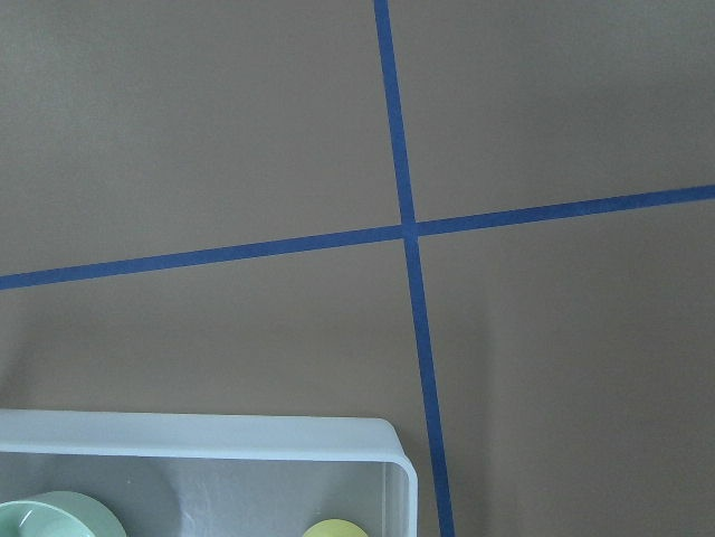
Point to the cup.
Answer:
[335, 528]

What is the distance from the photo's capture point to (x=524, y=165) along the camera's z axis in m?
0.363

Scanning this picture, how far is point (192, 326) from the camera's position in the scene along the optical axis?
1.227ft

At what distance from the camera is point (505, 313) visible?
363mm

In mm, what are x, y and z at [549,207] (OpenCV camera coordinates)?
(133, -45, 362)

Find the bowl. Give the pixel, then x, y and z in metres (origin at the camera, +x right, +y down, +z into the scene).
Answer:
[55,517], at (-0.221, 0.179, 0.376)

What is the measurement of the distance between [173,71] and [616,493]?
432 millimetres

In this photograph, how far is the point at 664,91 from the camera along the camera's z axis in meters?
0.359

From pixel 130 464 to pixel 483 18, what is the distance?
405mm

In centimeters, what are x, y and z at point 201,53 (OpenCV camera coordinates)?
(-11.3, -15.7, 37.4)

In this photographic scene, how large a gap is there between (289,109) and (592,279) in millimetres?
244

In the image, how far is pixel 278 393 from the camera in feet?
1.216

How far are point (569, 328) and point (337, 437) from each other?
0.177m

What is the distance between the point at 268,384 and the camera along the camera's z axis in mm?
371

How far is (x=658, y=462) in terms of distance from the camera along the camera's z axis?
1.175 feet

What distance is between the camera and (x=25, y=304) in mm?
380
